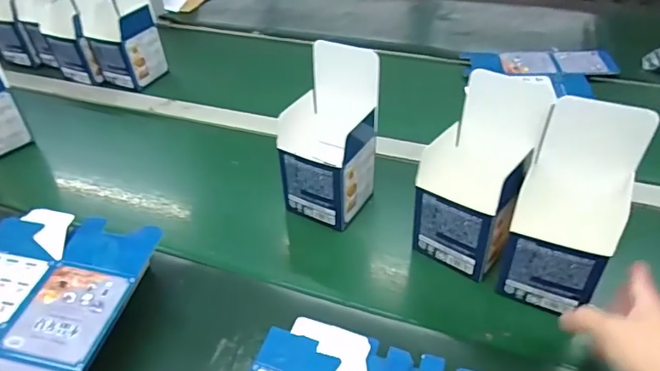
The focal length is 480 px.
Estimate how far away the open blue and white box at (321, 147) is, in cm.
54.8
